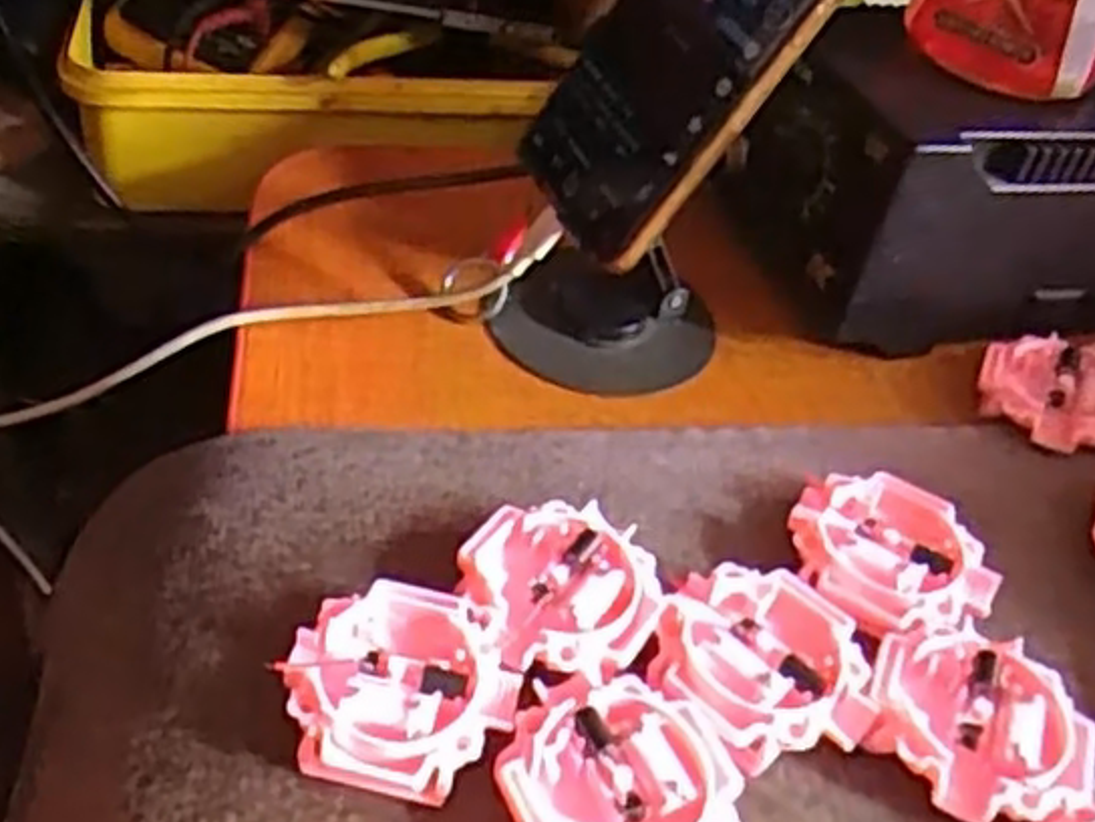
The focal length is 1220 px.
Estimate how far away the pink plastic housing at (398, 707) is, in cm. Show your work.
Opposite edges: (281, 683), (522, 683)
Real span ~ 5.9 cm
Span in pixels = 522 - 281 = 241 px
Depth = focal length * real span / span in pixels = 1220 * 5.9 / 241 = 29.9 cm
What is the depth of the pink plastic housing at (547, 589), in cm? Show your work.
Opposite edges: (458, 589), (662, 589)
Real span ~ 5.5 cm
Span in pixels = 662 - 458 = 204 px
Depth = focal length * real span / span in pixels = 1220 * 5.5 / 204 = 32.9 cm
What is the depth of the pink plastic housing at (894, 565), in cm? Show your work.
Opposite edges: (801, 574), (999, 574)
Real span ~ 5.7 cm
Span in pixels = 999 - 801 = 198 px
Depth = focal length * real span / span in pixels = 1220 * 5.7 / 198 = 35.1 cm
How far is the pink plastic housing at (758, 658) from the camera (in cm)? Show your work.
Opposite edges: (647, 670), (869, 670)
Real span ~ 5.7 cm
Span in pixels = 869 - 647 = 222 px
Depth = focal length * real span / span in pixels = 1220 * 5.7 / 222 = 31.3 cm
